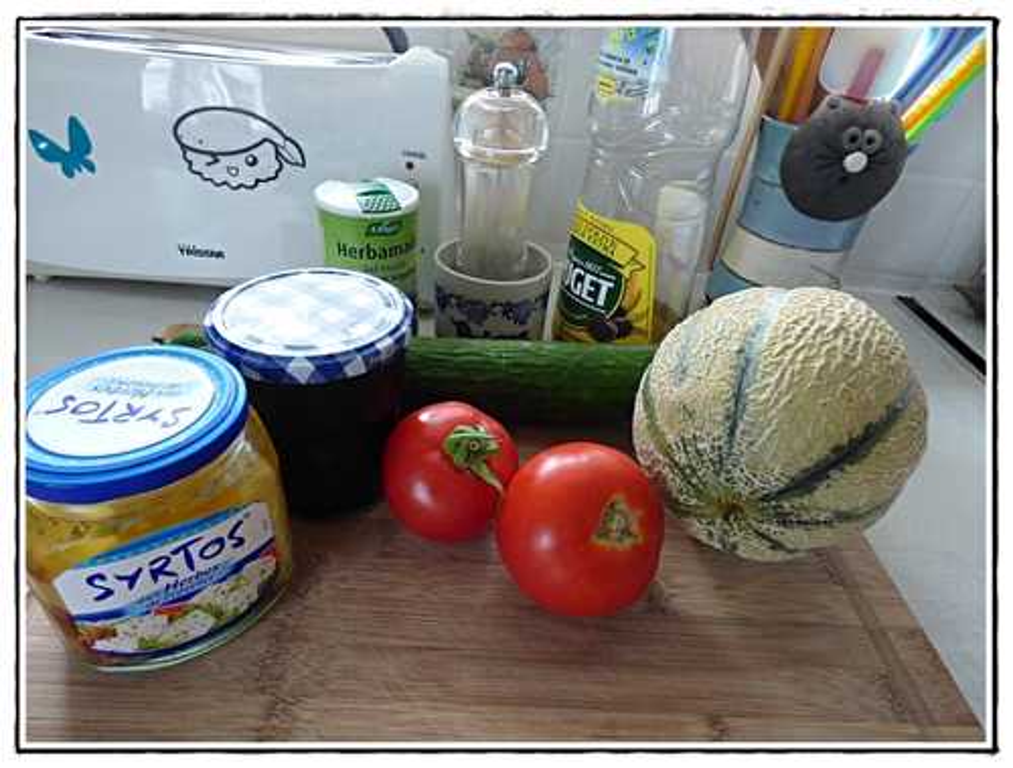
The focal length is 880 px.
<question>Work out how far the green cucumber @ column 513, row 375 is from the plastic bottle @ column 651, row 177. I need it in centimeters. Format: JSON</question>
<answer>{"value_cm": 18.1}</answer>
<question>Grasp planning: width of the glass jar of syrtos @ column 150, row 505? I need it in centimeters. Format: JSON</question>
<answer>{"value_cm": 10.1}</answer>
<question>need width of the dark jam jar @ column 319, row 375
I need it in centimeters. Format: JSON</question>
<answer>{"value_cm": 7.4}</answer>
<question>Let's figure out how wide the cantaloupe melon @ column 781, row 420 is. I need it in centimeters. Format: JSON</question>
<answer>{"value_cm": 12.8}</answer>
